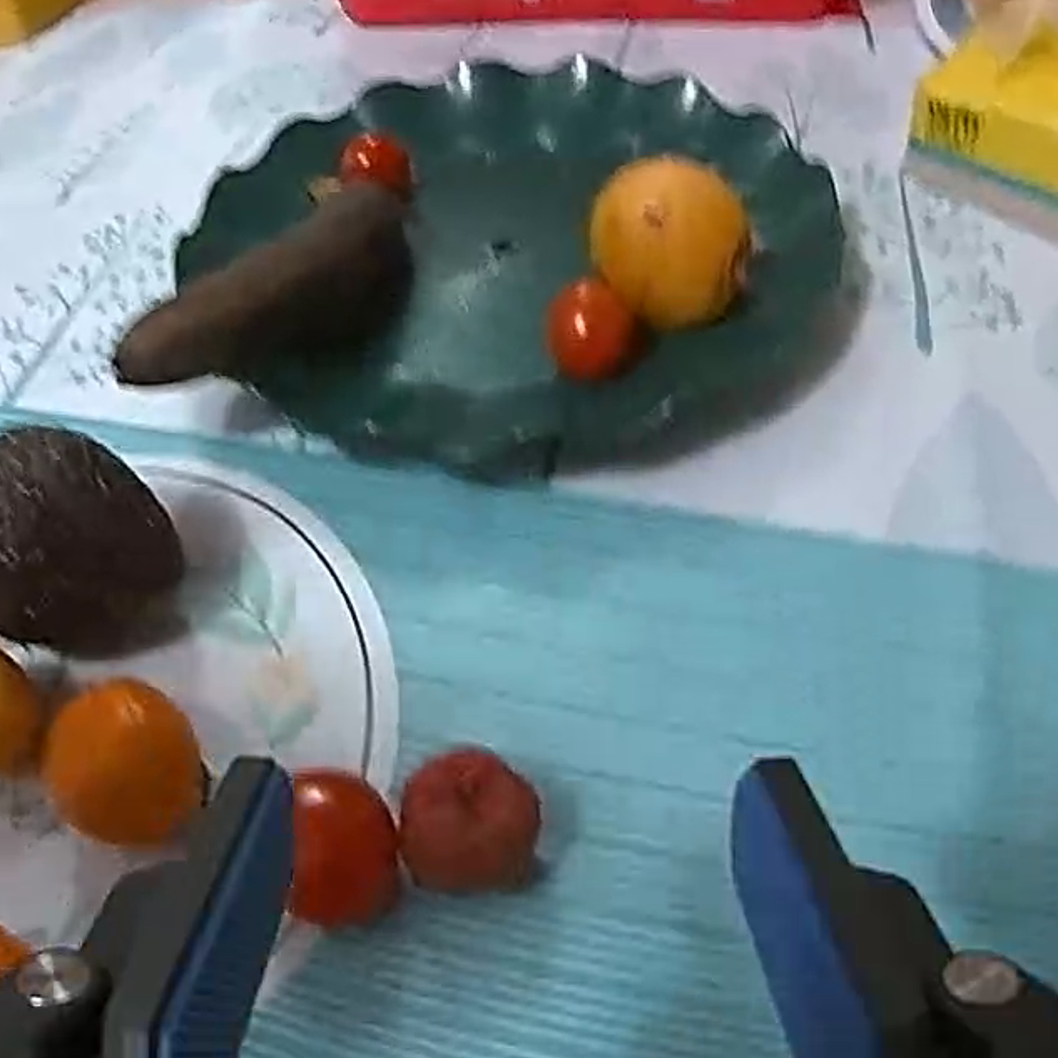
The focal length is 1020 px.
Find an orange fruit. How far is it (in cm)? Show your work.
Pixel: (669, 221)
Opposite edges: (588, 259), (750, 226)
Size in the image = √((750 - 588)² + (259 - 226)²) = 165 px
Real size ≈ 5.4 cm
Depth = focal length · real size / size in the image = 1020 · 5.4 / 165 = 33.4 cm
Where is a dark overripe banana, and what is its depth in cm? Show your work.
Pixel: (276, 284)
Opposite edges: (240, 256), (301, 354)
Size in the image = √((301 - 240)² + (354 - 256)²) = 115 px
Real size ≈ 3.7 cm
Depth = focal length · real size / size in the image = 1020 · 3.7 / 115 = 32.8 cm
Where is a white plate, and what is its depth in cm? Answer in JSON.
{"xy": [326, 610], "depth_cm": 27.8}
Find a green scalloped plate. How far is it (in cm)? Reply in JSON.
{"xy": [778, 301], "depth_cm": 31.9}
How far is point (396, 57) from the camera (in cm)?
51.1
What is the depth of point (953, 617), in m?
0.258
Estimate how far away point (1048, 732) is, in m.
0.232
